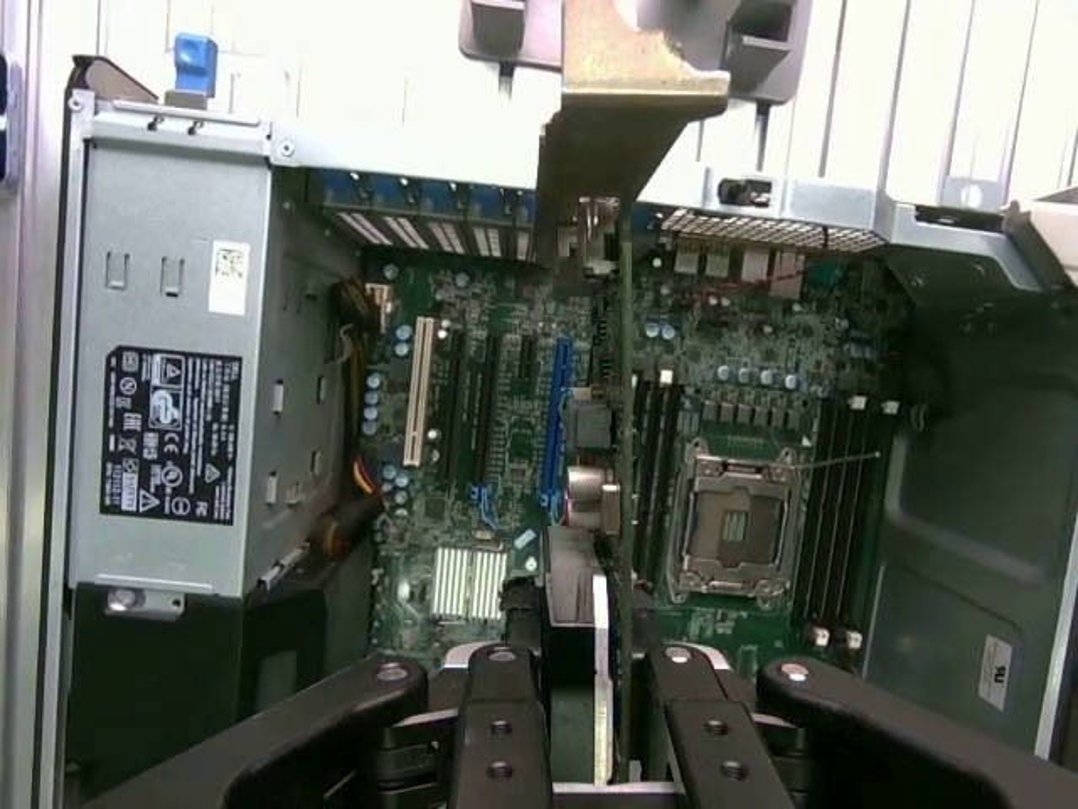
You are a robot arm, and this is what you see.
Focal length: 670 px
Prompt: Would pulling the processor socket at pixel (735, 518) to the right bring it closer to the centre of the photo? Format: JSON
Response: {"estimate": "no"}

Prompt: Flicking between left and right images of a stereo camera here, which would appear to jump more: the processor socket at pixel (735, 518) or the round silver screw at pixel (795, 673)? Format: JSON
Response: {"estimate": "the round silver screw"}

